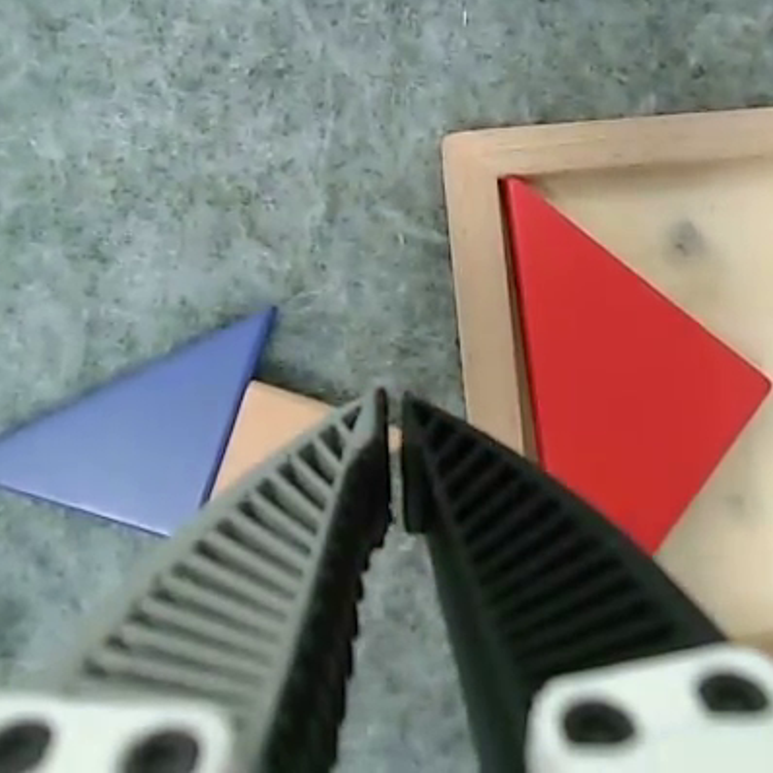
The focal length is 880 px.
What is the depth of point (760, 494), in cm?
16.5
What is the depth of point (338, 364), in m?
0.161
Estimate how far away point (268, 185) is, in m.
0.160
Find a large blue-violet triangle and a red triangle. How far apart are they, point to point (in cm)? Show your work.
Large blue-violet triangle: at (123, 434), depth ≈ 15.1 cm
Red triangle: at (618, 375), depth ≈ 15.6 cm
Gap in the image plane ≈ 8.6 cm
Depth gap = 15.6 − 15.1 = 0.5 cm
Distance = √(gap in the image plane² + depth gap²) = √(8.6² + 0.5²) = 8.6 cm
